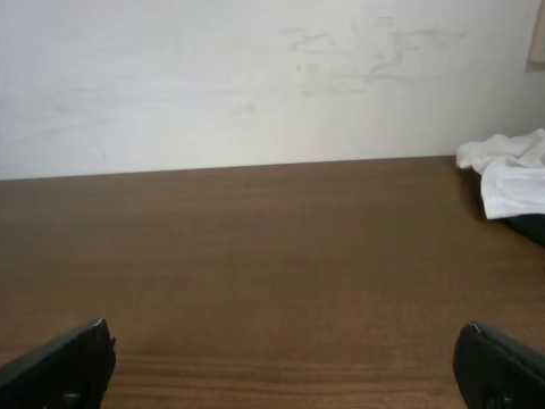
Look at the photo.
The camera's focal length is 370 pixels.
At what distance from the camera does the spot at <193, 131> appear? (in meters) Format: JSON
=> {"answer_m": 0.62}
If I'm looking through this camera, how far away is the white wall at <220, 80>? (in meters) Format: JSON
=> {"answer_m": 0.57}
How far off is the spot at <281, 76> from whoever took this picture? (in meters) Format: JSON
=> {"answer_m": 0.57}
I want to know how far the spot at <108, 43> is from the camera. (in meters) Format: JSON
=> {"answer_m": 0.56}
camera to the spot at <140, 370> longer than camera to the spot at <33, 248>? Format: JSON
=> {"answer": false}
